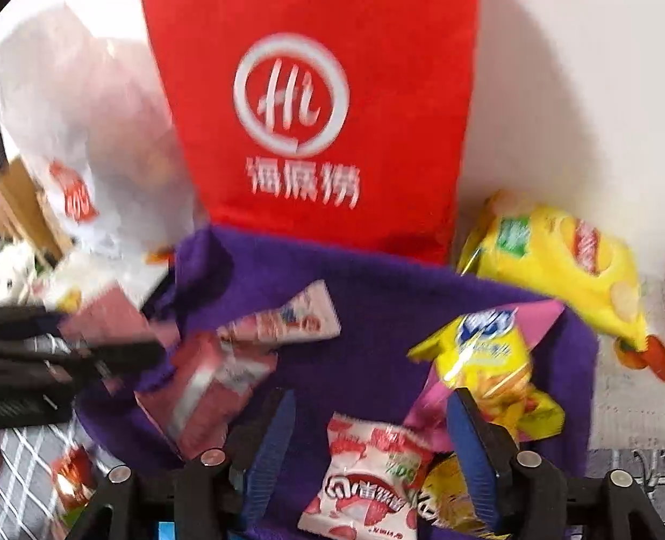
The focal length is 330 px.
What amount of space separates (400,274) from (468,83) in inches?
5.74

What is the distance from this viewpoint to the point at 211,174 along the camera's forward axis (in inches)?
10.57

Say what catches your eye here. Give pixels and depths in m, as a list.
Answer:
- white strawberry pack [370, 487]: 0.145 m
- red paper bag [322, 104]: 0.187 m
- yellow chip bag [558, 261]: 0.221 m
- purple cloth [364, 309]: 0.250 m

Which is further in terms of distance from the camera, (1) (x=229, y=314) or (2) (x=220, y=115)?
(1) (x=229, y=314)

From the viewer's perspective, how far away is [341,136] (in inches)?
7.81

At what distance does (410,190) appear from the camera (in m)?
0.206

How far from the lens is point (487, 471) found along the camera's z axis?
64 mm

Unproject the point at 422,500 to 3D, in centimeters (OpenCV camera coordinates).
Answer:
(4.5, 12.0, 13.8)

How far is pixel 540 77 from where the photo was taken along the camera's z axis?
20.1 cm

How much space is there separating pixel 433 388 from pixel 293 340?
10.5cm

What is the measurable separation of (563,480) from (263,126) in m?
0.245

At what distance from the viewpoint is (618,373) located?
0.187m

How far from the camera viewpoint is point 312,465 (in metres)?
0.176

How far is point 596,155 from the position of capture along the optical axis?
22.0 cm

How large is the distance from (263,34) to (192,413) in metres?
0.222

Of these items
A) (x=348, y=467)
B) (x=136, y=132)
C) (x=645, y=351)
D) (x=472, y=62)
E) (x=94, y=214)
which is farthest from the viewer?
(x=94, y=214)

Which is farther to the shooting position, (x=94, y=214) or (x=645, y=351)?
(x=94, y=214)

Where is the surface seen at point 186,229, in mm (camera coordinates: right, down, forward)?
(-157, -46, 332)
